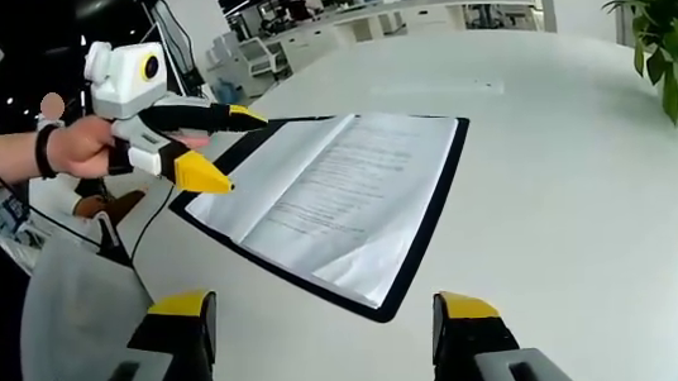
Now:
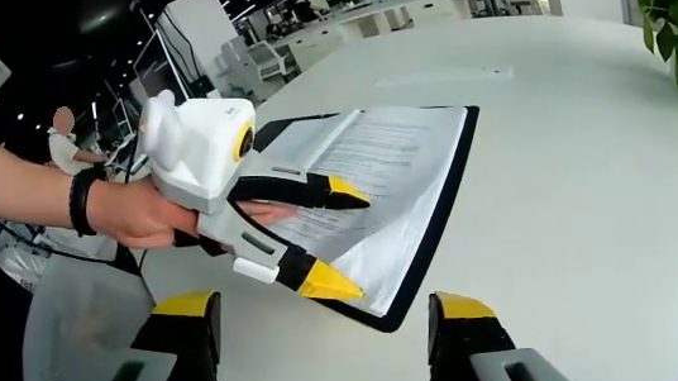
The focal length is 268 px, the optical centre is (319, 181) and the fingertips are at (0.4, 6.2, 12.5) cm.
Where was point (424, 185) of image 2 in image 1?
[416, 189]
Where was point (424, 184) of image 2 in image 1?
[416, 188]
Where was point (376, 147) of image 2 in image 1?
[370, 151]
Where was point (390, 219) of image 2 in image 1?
[384, 220]
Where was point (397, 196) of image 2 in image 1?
[391, 198]
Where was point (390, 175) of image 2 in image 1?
[384, 178]
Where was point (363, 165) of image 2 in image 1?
[358, 167]
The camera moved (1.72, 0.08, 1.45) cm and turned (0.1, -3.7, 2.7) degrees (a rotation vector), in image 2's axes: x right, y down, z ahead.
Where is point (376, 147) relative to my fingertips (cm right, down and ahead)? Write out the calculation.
Match in image 1: (370, 151)
Lens distortion: small
Corrected for the turn = (370, 151) rotated by (-0.1, 3.7, -2.7) degrees = (387, 148)
Disparity in x = 387 − 376 = 11 px
Pixels from centre = 387 − 319 = 68 px
Depth = (focal length × move right − pixels from centre × move ahead) / disparity = (268 × 1.72 − 68 × 1.45) / 11 = (460.96 − 98.6) / 11 = 362.36 / 11 = 32.9 cm
Right of the camera ≈ 7.2 cm
Down from the camera ≈ -4.3 cm
Offset = (right, down, depth) − fingertips = (7.2, -4.3, 32.9) − (0.4, 6.2, 12.5) = (6.8, -10.5, 20.4) cm
Is that point where the fingertips would close? no
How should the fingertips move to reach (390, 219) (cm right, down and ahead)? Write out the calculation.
Match in image 1: (384, 220)
Lens distortion: too large to triangulate
Depth ≈ 23.5 cm
Right of the camera ≈ 6.4 cm
Down from the camera ≈ 3.4 cm
Offset = (right, down, depth) − fingertips = (6.4, 3.4, 23.5) − (0.4, 6.2, 12.5) = (6.0, -2.8, 11.0) cm
Is that point where the fingertips would close? no
